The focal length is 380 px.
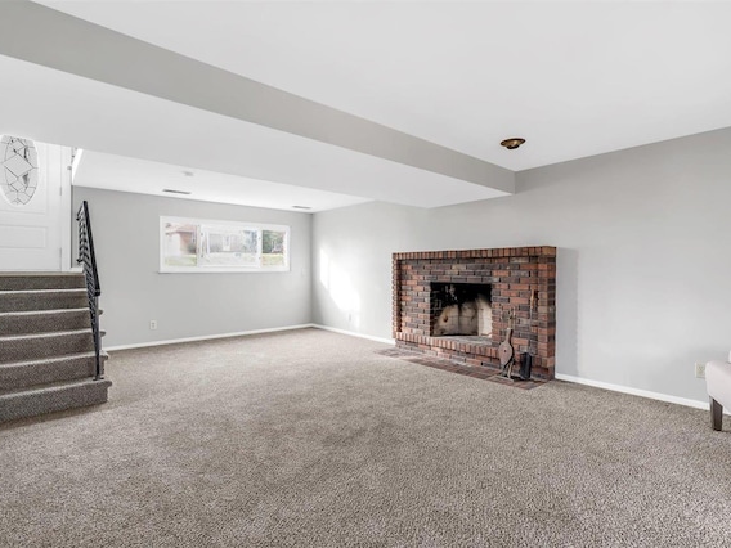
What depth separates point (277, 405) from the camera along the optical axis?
321 cm

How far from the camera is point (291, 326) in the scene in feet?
23.5

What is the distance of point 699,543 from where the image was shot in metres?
1.57

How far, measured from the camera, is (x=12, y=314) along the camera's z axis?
3.52 m

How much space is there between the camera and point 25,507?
187 centimetres

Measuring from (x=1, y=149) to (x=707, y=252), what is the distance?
292 inches

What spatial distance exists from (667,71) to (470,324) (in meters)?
3.66

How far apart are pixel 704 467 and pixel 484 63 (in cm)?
263

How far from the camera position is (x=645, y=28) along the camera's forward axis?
1797 mm

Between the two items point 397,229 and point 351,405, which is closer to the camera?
point 351,405

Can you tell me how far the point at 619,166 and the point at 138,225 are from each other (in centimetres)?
595

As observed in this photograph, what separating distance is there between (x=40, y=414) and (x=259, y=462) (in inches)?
82.0

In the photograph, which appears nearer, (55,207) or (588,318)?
(588,318)

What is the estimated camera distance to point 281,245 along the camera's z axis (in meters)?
7.09

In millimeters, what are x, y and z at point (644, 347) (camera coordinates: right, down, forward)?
(2504, 665, 3365)

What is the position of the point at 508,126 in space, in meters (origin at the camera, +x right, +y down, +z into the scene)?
(1.13, -1.16, 2.97)

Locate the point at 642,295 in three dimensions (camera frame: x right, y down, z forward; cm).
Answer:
(250, 19, 337)

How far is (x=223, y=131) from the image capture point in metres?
2.47

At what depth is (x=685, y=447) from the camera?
7.92 ft

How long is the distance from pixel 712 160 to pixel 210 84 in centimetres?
378

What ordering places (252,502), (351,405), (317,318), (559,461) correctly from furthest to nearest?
(317,318)
(351,405)
(559,461)
(252,502)

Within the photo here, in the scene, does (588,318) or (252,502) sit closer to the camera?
(252,502)

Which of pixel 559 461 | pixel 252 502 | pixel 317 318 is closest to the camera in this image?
pixel 252 502
